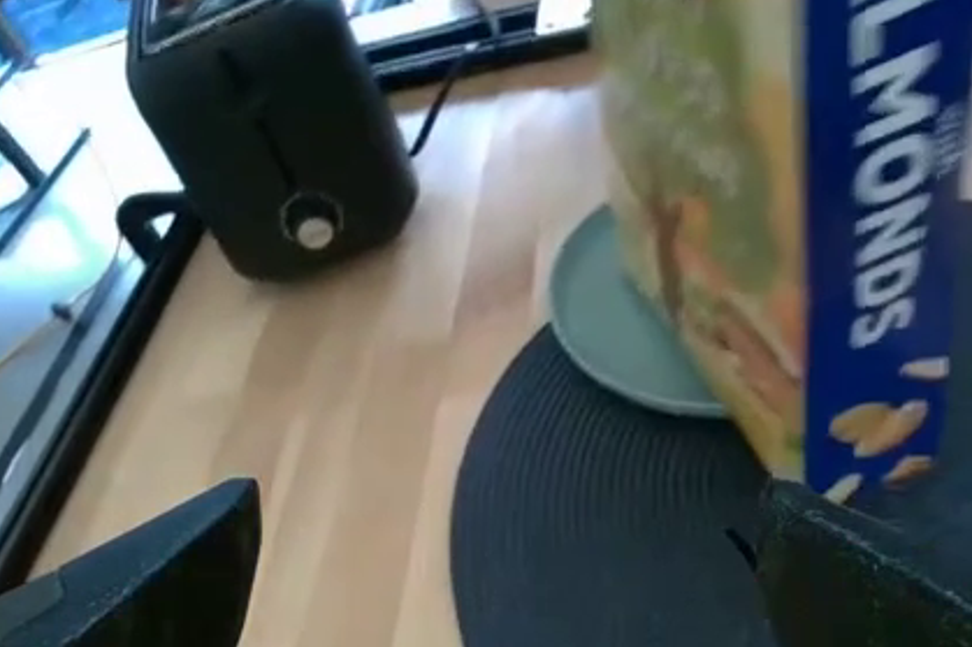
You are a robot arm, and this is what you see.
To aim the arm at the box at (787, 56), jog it 8 cm right and 7 cm up.
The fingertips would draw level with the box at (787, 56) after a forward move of 10 cm.
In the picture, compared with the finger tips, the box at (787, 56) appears higher.
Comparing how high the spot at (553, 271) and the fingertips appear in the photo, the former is higher.
